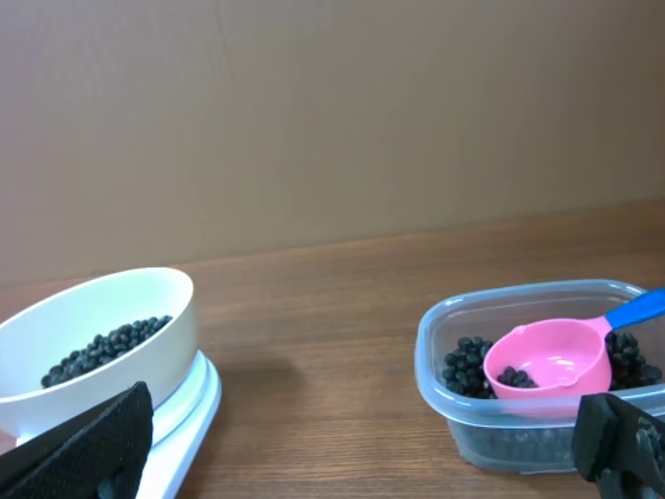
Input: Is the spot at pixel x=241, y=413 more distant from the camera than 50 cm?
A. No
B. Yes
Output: A. No
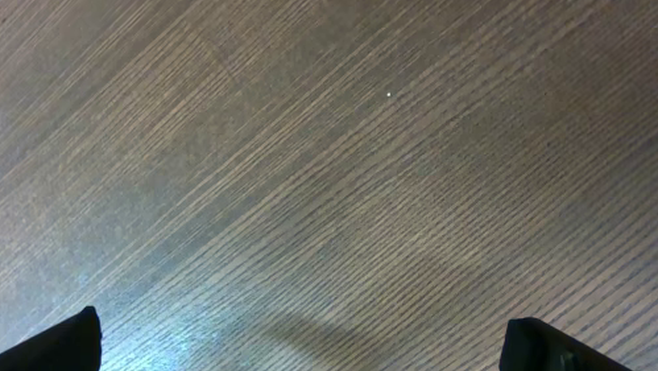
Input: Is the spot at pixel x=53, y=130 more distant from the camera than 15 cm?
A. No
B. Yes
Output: B. Yes
